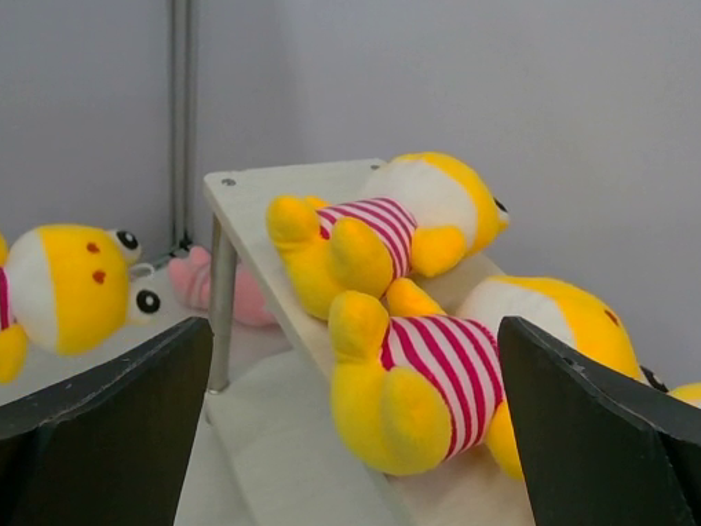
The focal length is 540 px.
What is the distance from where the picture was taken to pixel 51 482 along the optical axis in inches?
2.92

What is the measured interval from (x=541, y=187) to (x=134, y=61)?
0.579 m

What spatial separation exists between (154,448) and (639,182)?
0.481m

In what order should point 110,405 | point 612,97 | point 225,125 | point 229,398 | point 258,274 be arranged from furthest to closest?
point 225,125
point 229,398
point 612,97
point 258,274
point 110,405

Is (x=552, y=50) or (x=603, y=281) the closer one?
(x=552, y=50)

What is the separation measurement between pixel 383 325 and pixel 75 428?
21.3cm

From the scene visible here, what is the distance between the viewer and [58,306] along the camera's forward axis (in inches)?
17.23

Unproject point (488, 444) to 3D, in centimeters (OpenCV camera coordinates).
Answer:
(7.2, 9.4, 28.0)

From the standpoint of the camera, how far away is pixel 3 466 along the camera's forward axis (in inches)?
2.53

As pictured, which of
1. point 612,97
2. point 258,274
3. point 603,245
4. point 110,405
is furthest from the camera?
point 603,245

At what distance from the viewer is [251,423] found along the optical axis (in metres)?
0.627

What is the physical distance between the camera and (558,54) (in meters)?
0.475

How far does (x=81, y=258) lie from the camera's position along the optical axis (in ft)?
1.483

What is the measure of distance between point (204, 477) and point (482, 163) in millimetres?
474

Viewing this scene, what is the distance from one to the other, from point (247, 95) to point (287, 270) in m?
0.471

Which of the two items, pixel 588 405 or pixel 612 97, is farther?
pixel 612 97

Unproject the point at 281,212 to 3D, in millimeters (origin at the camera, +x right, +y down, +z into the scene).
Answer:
(-44, -32, 347)

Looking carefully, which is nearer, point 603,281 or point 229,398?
point 603,281

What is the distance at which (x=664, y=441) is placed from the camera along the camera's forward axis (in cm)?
6.9

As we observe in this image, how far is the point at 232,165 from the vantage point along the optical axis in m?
0.843

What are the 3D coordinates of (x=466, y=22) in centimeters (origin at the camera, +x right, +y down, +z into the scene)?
(11.3, -23.6, 51.9)

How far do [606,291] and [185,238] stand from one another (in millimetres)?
724

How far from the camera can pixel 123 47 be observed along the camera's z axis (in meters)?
0.732
